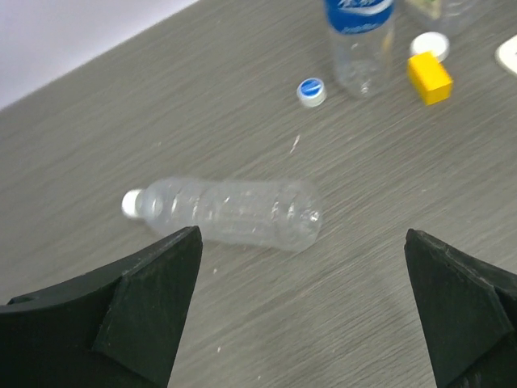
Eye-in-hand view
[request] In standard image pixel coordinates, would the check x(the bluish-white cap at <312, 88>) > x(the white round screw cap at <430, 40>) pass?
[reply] no
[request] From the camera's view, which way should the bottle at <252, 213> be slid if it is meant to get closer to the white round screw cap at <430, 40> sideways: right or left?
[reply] right
